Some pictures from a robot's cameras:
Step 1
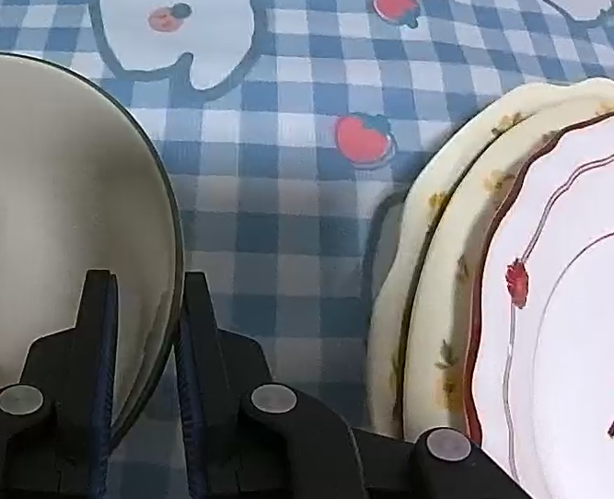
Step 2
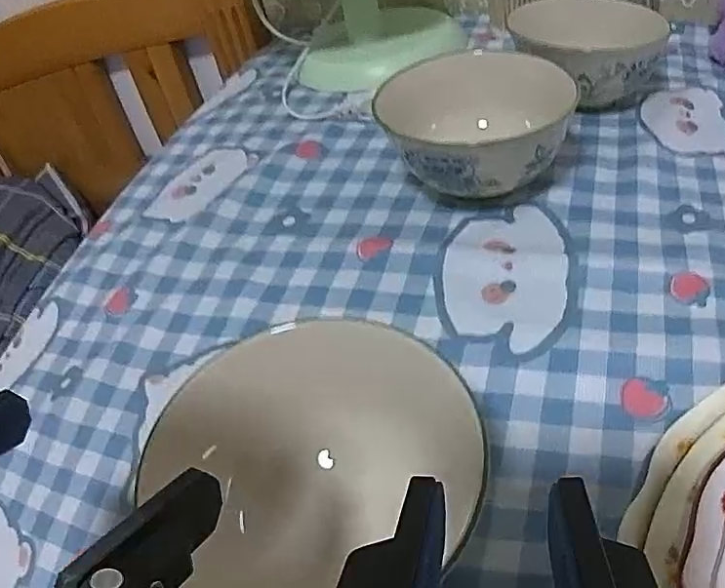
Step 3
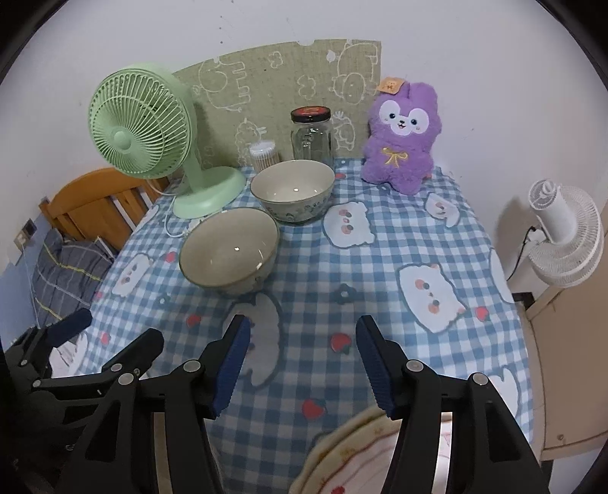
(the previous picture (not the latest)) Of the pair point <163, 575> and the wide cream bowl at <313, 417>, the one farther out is the wide cream bowl at <313, 417>.
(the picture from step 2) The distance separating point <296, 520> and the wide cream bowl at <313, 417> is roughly 0.040 m.
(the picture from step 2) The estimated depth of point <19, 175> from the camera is 1.043 m.
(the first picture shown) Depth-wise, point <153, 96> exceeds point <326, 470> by 0.142 m.
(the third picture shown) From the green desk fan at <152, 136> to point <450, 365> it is 0.481 m.
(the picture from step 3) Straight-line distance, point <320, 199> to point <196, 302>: 0.221 m.
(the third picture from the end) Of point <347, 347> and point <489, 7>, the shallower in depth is point <347, 347>.
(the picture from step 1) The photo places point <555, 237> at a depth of 0.163 m.
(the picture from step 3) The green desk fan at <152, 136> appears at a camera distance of 0.249 m.
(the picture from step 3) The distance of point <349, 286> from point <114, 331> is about 0.367 m.
